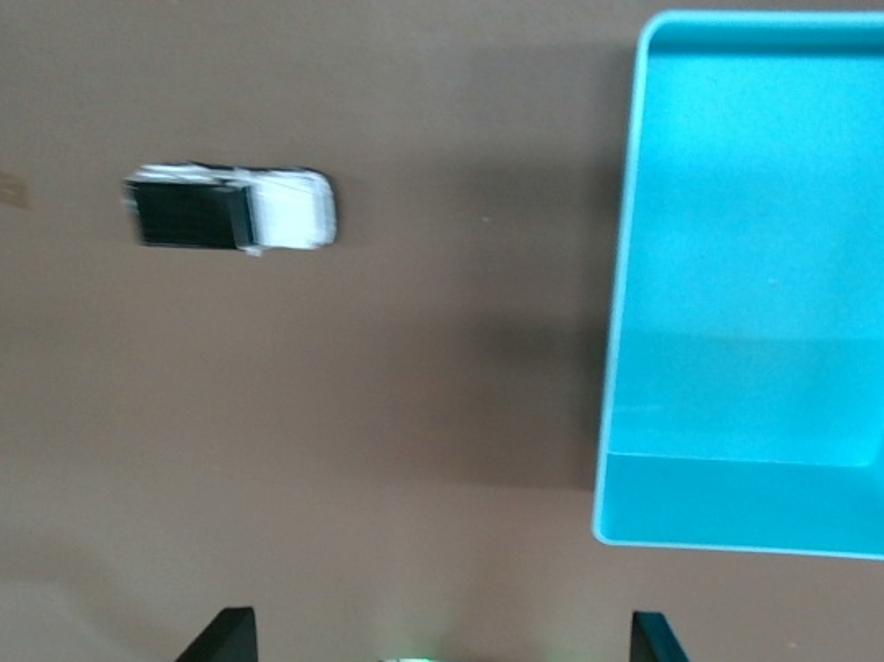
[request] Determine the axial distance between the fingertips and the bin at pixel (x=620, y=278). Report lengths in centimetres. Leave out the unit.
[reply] 20.4
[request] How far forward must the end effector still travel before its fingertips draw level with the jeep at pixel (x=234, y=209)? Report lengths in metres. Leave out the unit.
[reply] 0.232
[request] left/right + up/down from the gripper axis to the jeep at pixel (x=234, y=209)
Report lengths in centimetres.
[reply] 14.0 left, 14.6 up
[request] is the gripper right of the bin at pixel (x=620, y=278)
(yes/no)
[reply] No
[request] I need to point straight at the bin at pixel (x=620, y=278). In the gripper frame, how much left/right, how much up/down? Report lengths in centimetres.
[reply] 8.4 right, 10.3 up
